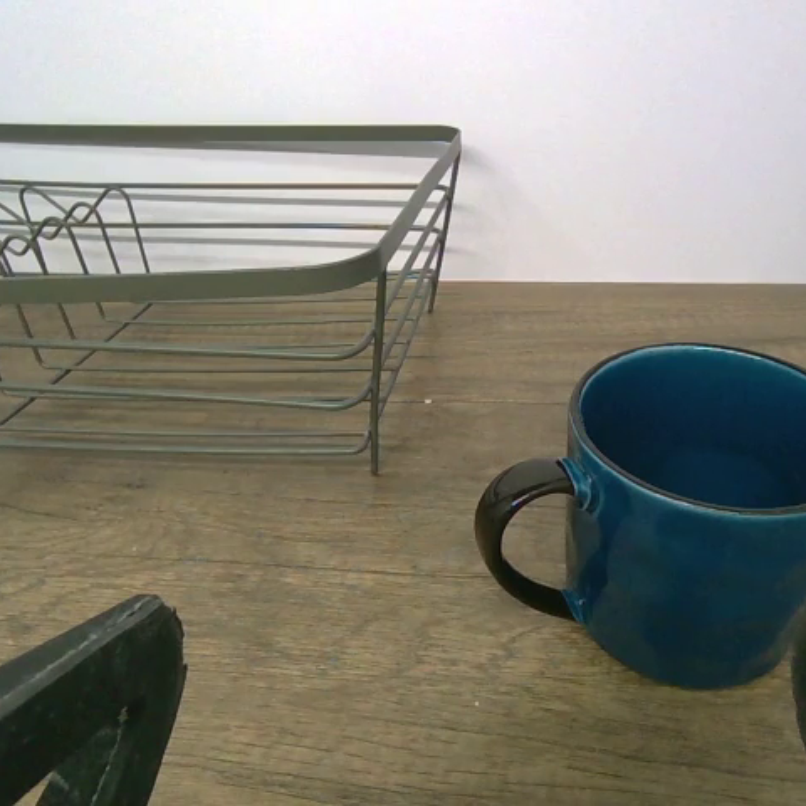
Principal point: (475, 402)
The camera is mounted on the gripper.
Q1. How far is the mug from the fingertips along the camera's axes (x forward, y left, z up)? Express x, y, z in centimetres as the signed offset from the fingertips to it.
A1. [15.6, -9.1, 0.8]

